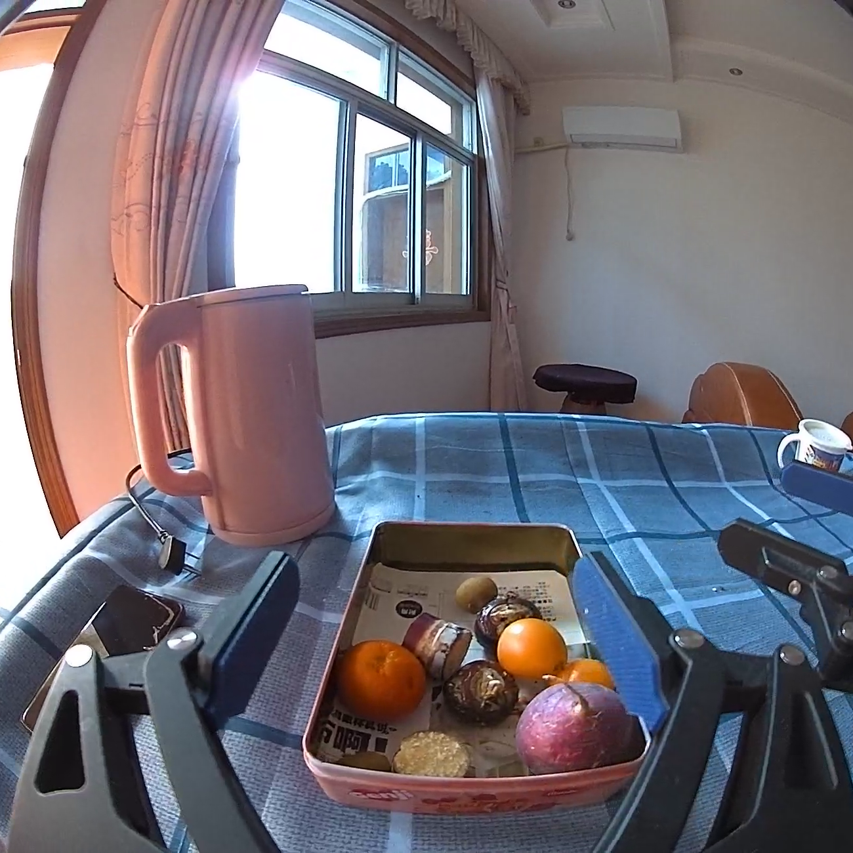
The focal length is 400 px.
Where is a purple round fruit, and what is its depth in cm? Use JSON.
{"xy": [573, 729], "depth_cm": 12.2}
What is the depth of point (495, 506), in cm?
40.7
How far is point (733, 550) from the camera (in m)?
0.114
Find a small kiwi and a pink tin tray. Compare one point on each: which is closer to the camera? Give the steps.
Small kiwi: at (477, 594), depth ~ 25.9 cm
Pink tin tray: at (479, 532), depth ~ 29.8 cm
Depths: 25.9 < 29.8
Answer: small kiwi
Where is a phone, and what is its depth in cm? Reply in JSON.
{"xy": [123, 623], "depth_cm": 20.7}
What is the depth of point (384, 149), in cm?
144.8
